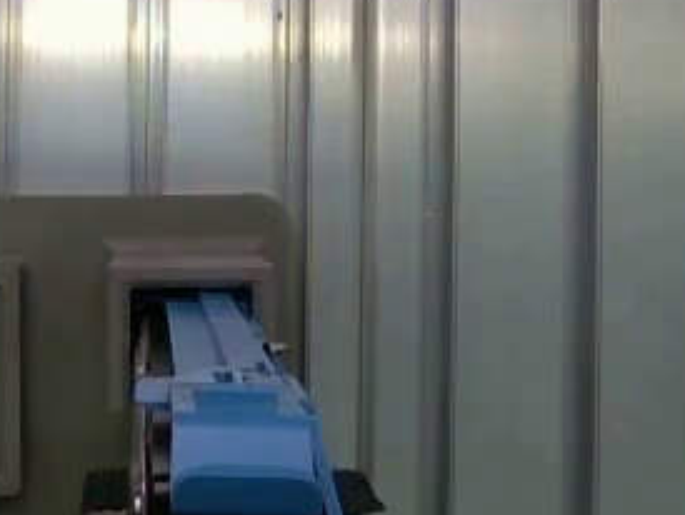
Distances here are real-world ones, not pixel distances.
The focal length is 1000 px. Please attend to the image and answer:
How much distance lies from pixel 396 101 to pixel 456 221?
3.7 cm

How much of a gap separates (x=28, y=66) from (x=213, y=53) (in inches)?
2.01

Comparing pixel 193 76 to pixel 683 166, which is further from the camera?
pixel 683 166

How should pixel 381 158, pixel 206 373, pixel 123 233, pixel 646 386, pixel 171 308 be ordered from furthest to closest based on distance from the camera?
pixel 646 386, pixel 381 158, pixel 123 233, pixel 171 308, pixel 206 373

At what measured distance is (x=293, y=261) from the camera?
27.7cm

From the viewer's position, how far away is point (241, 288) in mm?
236

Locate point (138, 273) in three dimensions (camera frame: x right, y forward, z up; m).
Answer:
(-0.046, 0.225, -0.004)

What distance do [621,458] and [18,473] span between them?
0.165 meters

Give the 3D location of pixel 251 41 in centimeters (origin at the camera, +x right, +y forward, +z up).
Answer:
(-2.5, 26.9, 5.9)

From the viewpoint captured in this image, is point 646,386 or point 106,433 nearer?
point 106,433

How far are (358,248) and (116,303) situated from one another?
3.10 inches

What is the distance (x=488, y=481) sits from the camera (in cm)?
29.4

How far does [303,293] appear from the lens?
279 millimetres

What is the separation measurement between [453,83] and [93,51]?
0.099 metres

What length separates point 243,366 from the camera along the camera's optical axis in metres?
0.167

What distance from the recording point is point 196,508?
4.79 inches

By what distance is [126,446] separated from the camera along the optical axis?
0.263 m

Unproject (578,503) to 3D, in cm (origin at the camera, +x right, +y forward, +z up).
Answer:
(6.3, 30.0, -6.7)

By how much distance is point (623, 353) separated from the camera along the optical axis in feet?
0.978

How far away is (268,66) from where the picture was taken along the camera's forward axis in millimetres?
271

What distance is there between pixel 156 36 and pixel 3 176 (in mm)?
57

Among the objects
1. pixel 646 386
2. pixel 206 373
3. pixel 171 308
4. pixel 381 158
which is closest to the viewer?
pixel 206 373
